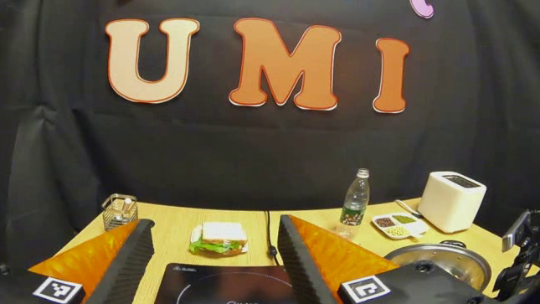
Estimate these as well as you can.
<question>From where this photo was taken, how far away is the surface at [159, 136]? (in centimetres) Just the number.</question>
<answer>77.8</answer>
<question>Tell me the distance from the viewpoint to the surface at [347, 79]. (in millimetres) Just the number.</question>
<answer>842</answer>
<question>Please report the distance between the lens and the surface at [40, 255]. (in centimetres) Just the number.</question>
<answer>60.4</answer>
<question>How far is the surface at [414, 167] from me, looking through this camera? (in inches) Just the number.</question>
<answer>38.8</answer>
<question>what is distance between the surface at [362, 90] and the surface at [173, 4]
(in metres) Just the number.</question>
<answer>0.715</answer>
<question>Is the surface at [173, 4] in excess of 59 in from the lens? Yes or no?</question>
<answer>no</answer>
